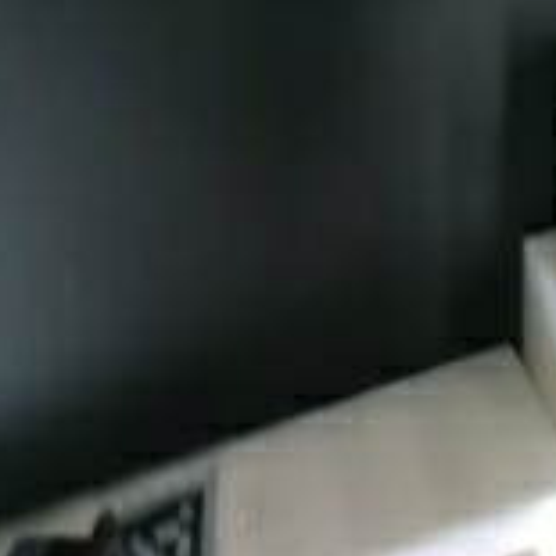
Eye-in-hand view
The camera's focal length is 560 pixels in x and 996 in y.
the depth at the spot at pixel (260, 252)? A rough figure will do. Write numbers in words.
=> Twelve centimetres.
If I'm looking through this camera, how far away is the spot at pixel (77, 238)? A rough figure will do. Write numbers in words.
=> Eleven centimetres.
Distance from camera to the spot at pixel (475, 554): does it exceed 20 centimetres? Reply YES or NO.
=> NO.
